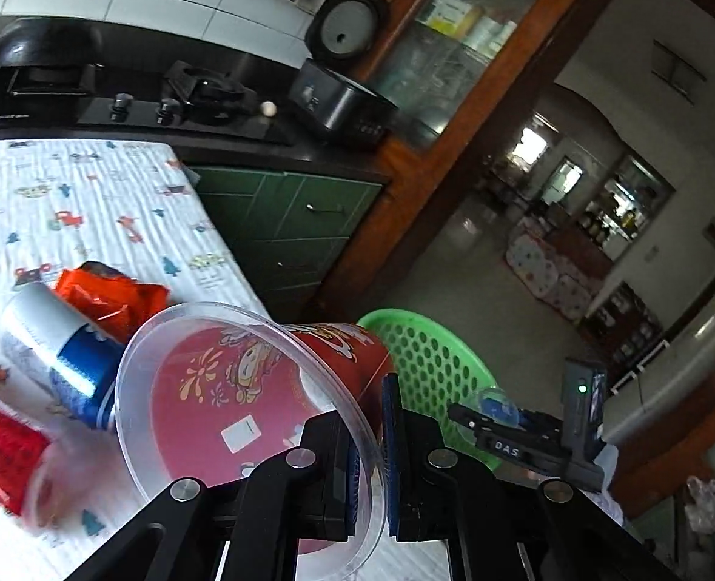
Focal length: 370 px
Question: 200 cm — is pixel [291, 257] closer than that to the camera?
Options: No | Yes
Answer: Yes

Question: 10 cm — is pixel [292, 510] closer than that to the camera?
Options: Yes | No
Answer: Yes

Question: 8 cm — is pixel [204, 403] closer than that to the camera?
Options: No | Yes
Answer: No

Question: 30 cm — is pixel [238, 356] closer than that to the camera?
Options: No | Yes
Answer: Yes

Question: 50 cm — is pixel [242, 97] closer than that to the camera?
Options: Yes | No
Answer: No

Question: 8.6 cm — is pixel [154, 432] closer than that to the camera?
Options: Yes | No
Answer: No

